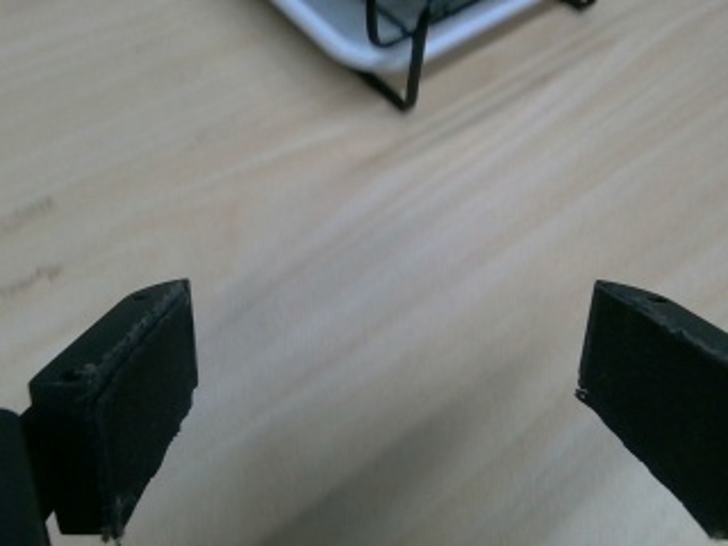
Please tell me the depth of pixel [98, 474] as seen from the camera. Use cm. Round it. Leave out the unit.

6

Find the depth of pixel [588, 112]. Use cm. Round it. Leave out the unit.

19

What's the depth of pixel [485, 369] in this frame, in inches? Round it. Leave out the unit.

6

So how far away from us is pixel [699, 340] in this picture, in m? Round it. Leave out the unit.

0.07

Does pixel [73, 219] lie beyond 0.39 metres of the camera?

no

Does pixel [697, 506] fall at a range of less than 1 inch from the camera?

no

